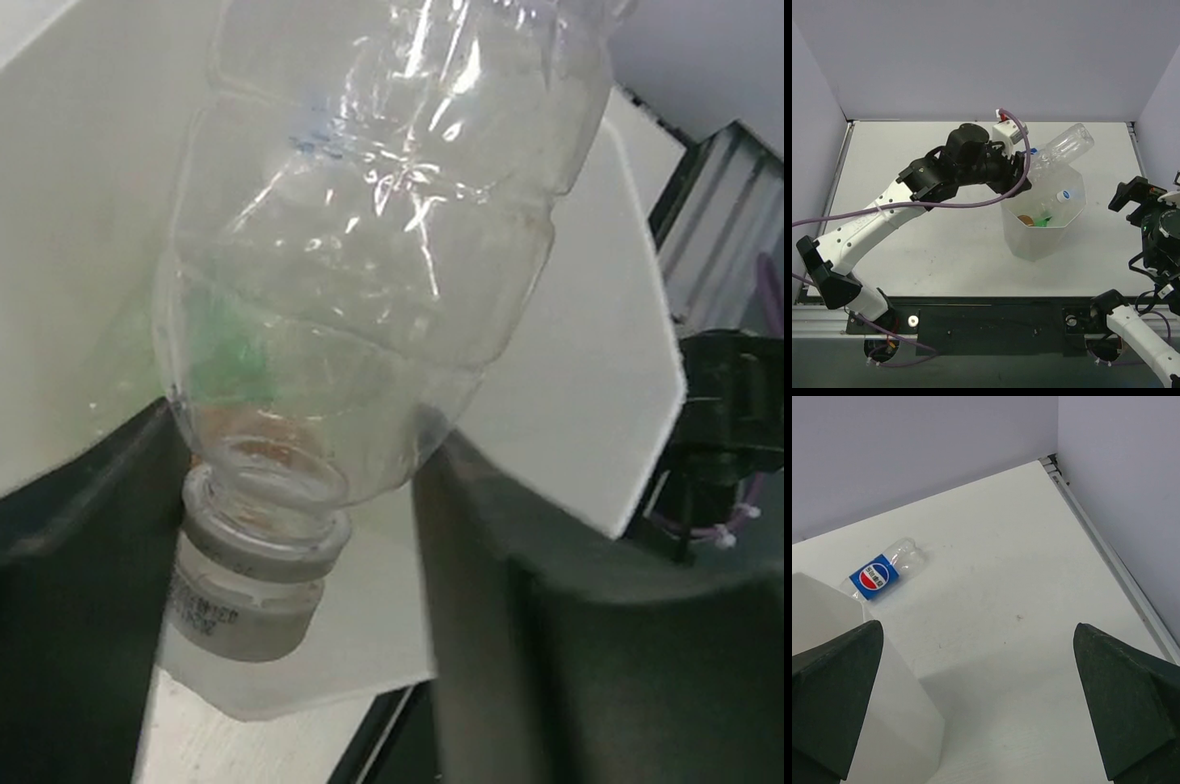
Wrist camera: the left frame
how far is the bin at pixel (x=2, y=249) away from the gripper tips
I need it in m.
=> 0.125m.
